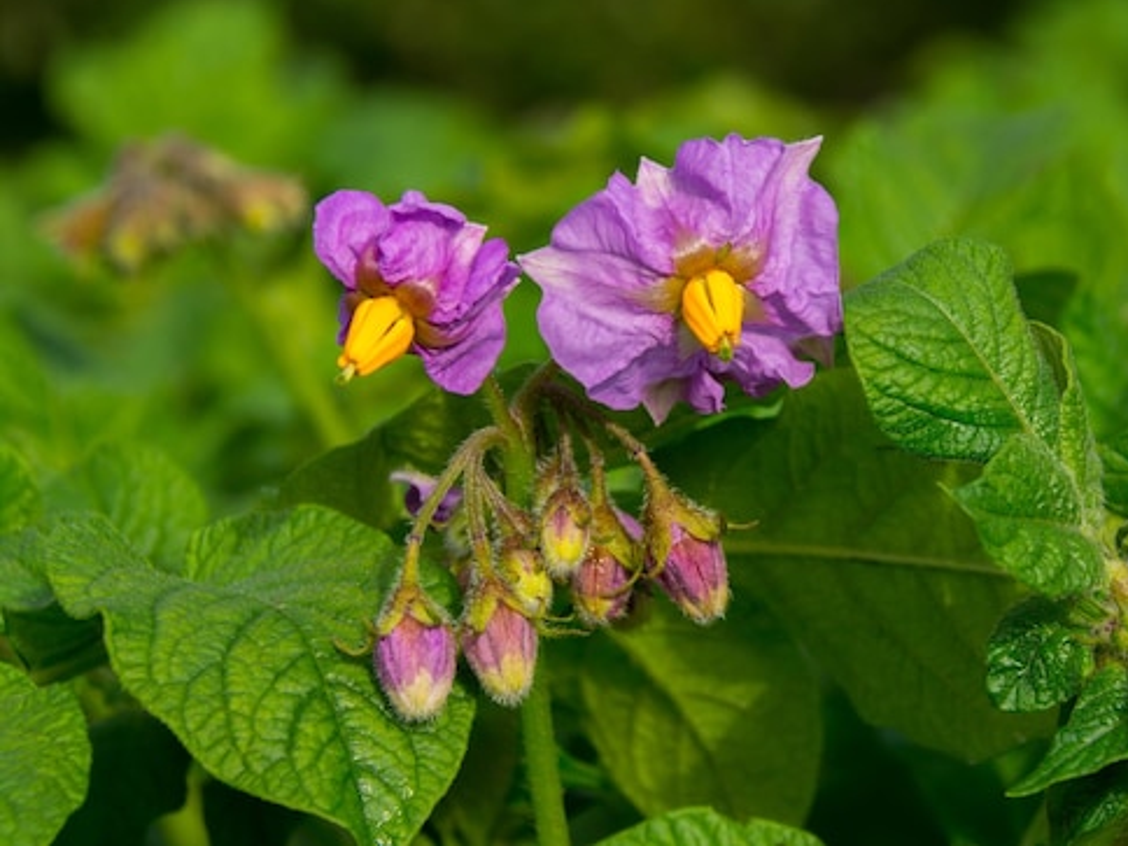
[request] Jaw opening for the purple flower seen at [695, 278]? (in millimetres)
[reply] 30
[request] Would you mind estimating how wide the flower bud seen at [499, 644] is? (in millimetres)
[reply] 7
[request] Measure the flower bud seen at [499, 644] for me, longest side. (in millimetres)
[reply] 12
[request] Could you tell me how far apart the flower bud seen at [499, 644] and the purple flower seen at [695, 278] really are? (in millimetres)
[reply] 39
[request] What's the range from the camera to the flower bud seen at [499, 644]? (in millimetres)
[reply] 317
